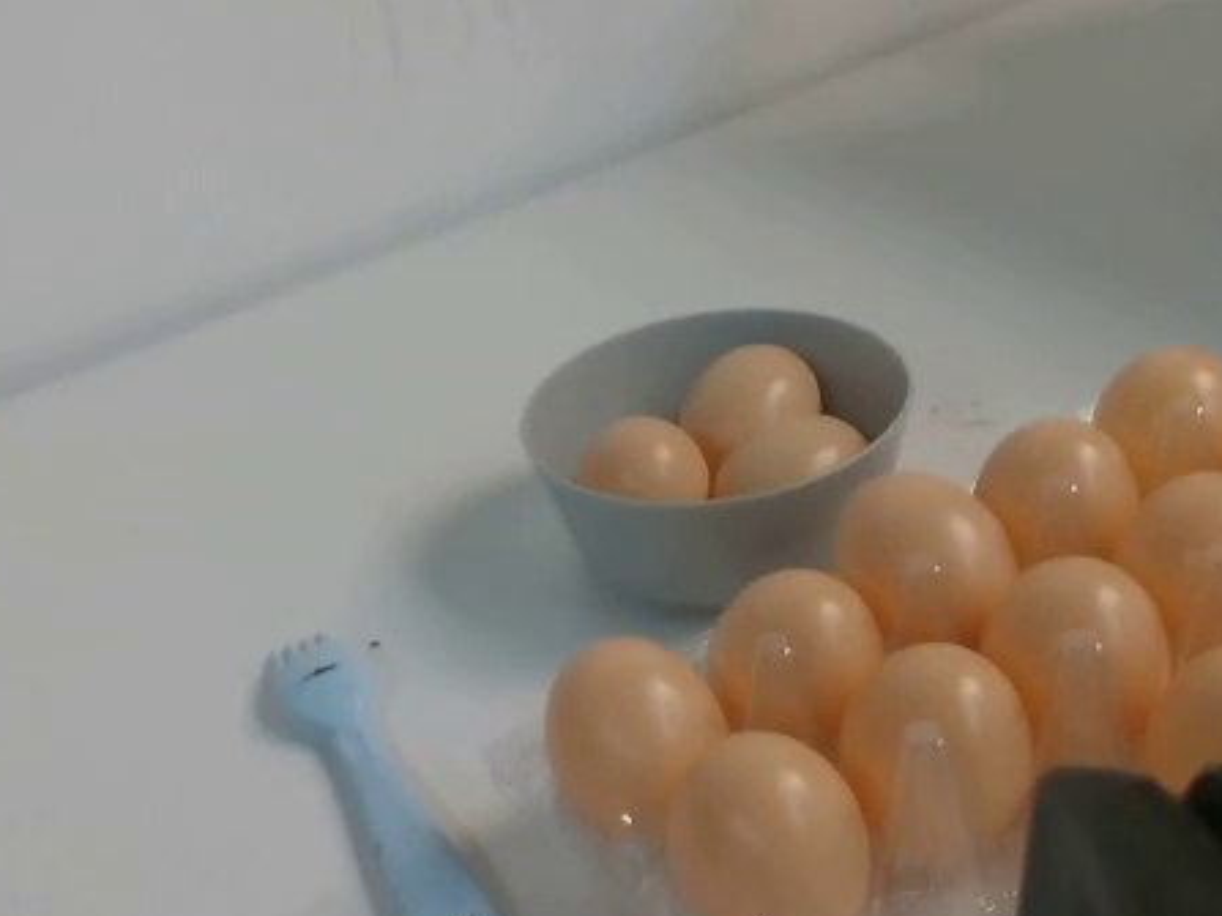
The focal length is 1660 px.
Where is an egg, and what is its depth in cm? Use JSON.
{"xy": [632, 717], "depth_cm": 39.1}
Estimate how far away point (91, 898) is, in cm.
47.1
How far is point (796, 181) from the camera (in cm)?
83.3
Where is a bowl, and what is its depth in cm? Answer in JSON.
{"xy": [671, 553], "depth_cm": 50.1}
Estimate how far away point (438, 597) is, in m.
0.571
